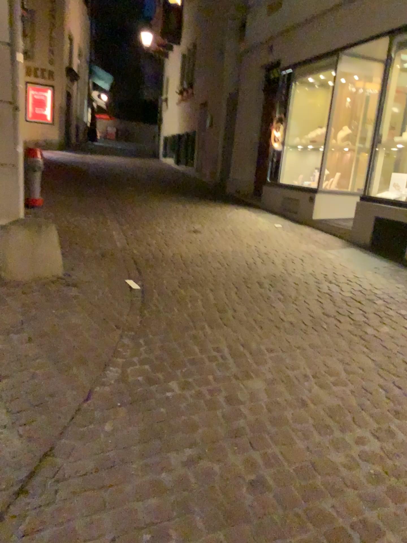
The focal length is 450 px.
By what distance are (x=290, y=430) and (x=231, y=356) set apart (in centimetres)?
73

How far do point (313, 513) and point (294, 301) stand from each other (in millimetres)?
2061

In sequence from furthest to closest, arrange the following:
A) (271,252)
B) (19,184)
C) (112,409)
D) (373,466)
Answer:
(271,252)
(19,184)
(112,409)
(373,466)

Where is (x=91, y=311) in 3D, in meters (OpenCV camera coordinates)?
(-0.78, 0.32, 3.16)

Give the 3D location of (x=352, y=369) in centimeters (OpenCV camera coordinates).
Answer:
(84, 58, 254)

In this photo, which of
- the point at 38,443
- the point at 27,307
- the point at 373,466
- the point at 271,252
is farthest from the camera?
the point at 271,252

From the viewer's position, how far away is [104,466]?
1823 millimetres

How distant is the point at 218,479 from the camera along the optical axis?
68.5 inches

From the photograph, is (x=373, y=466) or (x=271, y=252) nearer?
(x=373, y=466)

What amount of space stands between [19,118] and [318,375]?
291cm

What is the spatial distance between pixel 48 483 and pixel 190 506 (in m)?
0.57

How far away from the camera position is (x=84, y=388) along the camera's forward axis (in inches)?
92.0

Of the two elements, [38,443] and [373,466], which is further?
[38,443]

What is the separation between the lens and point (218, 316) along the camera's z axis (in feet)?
10.5

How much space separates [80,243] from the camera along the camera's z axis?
15.2ft

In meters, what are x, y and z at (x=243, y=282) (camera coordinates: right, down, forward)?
(0.36, 0.14, 3.91)

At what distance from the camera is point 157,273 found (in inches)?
158

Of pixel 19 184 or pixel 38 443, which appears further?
pixel 19 184

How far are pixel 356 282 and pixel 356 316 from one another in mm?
827

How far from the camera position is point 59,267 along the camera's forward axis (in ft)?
12.0

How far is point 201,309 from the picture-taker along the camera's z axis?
3.31 m

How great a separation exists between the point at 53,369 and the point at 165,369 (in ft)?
2.01

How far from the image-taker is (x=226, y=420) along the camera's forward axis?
2.09 metres
